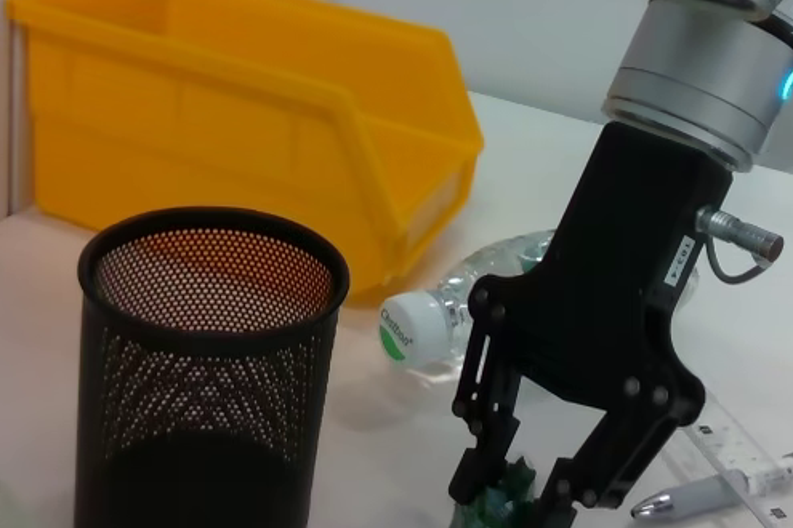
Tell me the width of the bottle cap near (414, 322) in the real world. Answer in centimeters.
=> 3.0 cm.
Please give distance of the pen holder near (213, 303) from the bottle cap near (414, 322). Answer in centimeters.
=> 9.5 cm.
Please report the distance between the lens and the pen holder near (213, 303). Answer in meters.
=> 0.347 m.
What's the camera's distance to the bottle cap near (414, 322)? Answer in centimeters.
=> 41.0 cm.
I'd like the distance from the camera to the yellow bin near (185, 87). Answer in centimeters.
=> 45.6 cm.
